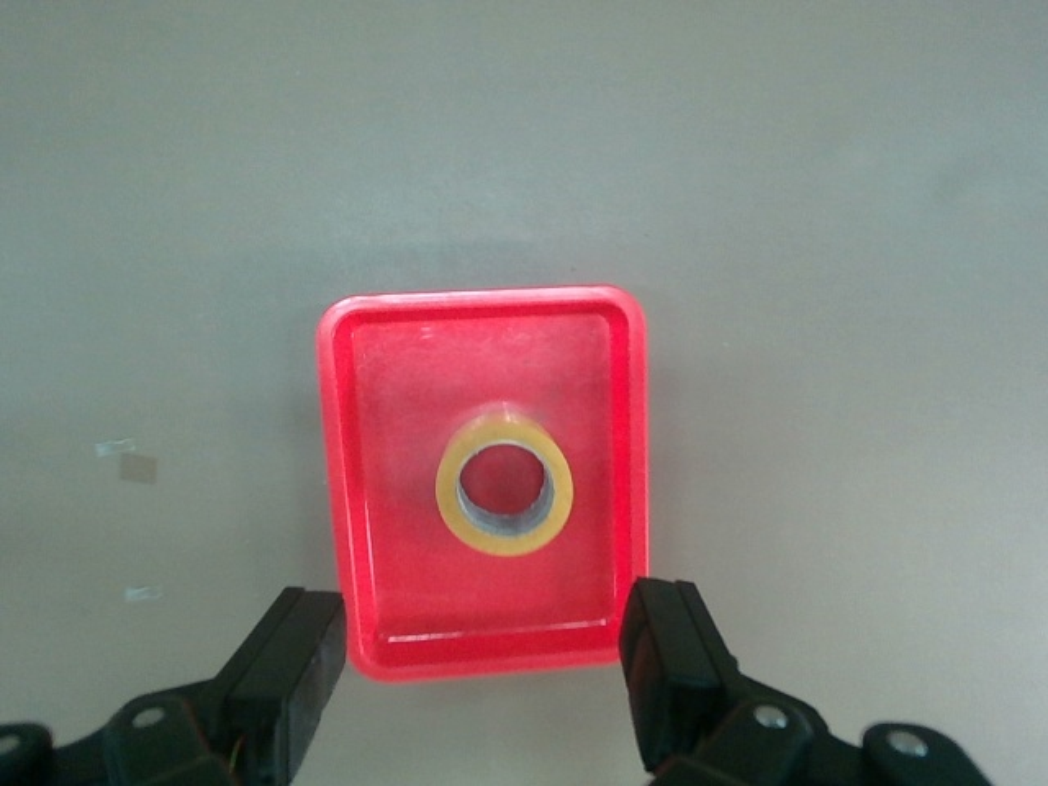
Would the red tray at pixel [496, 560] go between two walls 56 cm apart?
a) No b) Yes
b)
